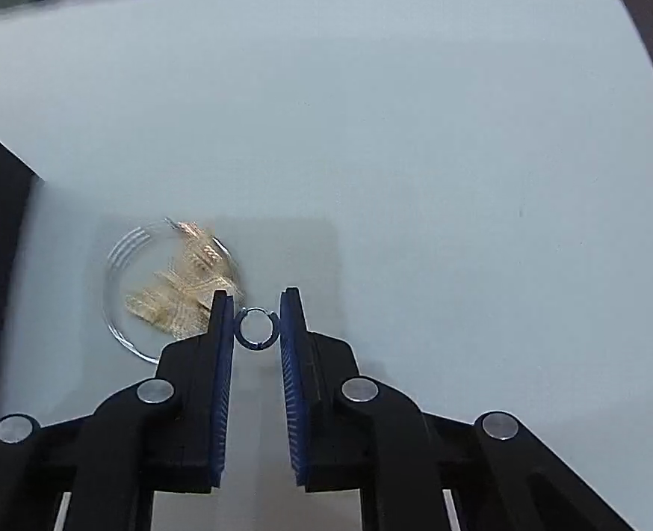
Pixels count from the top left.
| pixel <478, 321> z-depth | 15.7 centimetres |
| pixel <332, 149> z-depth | 17.0 centimetres |
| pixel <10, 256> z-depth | 15.1 centimetres |
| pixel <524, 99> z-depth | 17.7 centimetres |
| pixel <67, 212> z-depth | 16.1 centimetres |
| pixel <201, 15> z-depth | 18.4 centimetres |
